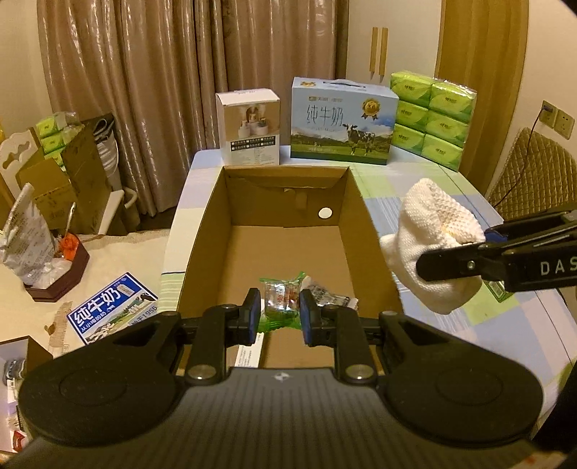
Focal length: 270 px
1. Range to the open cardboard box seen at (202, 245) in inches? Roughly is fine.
13
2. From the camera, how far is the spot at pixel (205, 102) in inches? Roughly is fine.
53
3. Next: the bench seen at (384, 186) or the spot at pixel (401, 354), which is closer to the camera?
spot at pixel (401, 354)
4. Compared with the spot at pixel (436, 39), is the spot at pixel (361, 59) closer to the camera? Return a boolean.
false
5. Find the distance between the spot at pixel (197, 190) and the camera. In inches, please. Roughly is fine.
24
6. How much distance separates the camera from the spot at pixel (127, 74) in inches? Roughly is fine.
45
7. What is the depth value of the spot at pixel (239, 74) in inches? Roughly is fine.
51
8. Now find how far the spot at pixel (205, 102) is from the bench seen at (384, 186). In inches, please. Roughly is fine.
45
